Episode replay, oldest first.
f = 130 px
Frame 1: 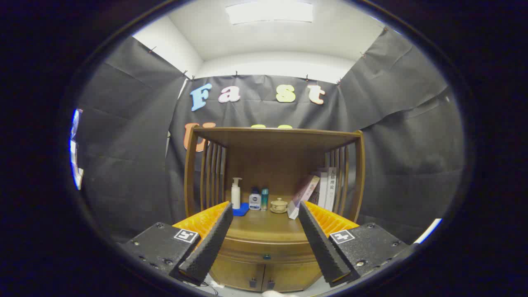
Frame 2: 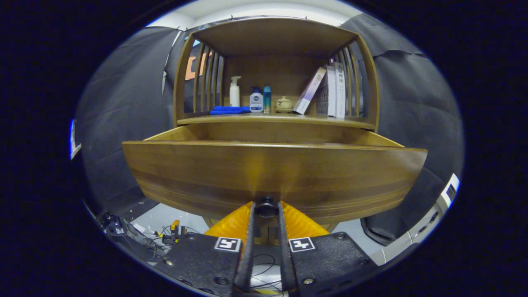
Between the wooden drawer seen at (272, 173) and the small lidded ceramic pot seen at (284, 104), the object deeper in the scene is the small lidded ceramic pot.
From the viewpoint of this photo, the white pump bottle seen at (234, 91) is 0.505 m away.
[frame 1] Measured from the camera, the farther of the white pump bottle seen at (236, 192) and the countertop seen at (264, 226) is the white pump bottle.
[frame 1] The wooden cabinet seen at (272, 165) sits 0.686 m from the camera.
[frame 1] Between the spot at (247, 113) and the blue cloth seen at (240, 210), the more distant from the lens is the spot at (247, 113).
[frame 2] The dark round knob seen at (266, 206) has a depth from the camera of 0.119 m.
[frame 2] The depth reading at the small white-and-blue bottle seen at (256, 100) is 0.551 m.
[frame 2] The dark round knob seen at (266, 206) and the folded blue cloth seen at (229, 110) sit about 0.451 m from each other.
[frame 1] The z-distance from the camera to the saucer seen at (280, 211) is 0.571 m.
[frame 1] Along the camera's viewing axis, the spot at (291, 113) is 1.179 m out.
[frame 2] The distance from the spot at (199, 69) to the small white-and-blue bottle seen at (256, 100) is 0.302 m.
